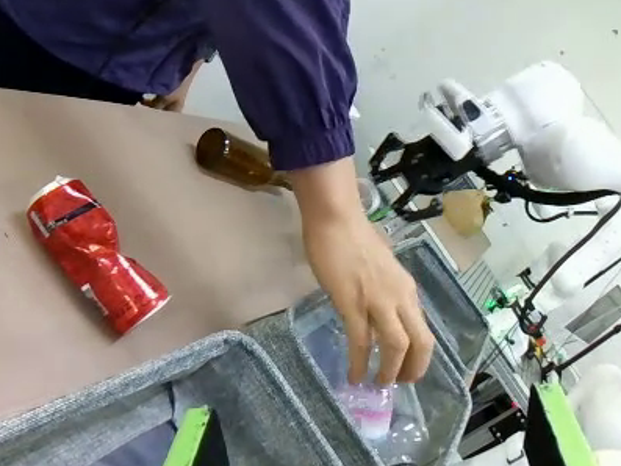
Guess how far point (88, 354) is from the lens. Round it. Looks like 39 centimetres.
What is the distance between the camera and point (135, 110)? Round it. Point (135, 110) sits about 66 centimetres away.
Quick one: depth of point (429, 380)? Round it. Depth: 68 centimetres.
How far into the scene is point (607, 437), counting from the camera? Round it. The depth is 78 centimetres.
